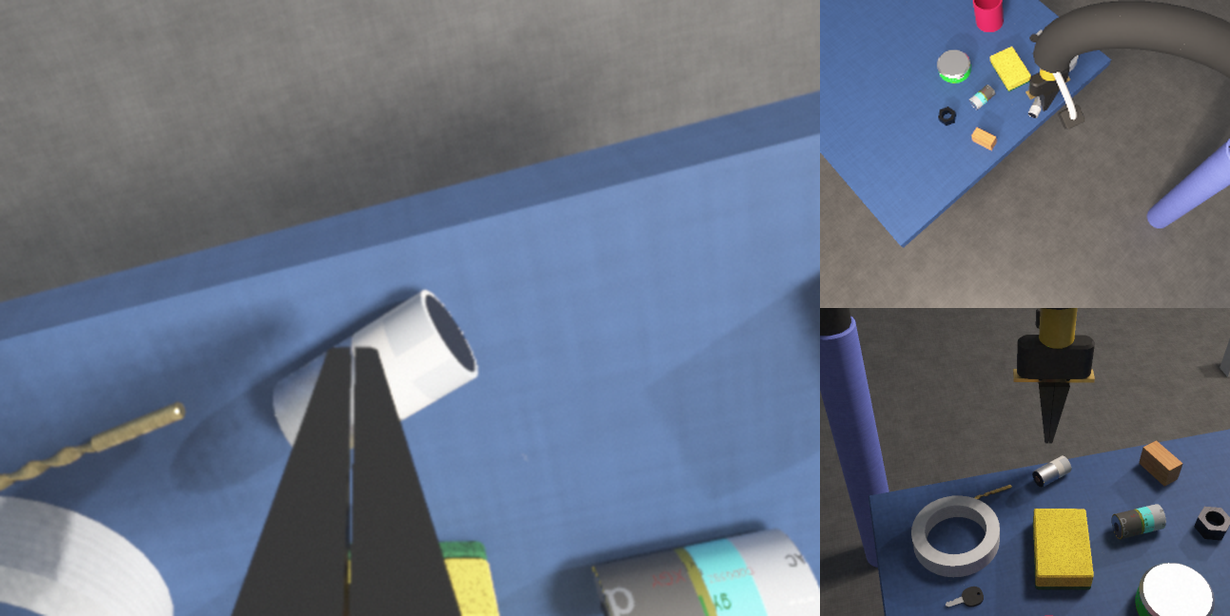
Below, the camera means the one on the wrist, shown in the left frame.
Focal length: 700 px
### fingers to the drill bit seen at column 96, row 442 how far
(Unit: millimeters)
Looks like 104 mm.

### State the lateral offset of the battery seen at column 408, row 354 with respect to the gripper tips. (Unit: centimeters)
My estimate is 1.3 cm right.

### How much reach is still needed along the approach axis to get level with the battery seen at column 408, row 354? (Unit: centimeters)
1.8 cm from the fingertips.

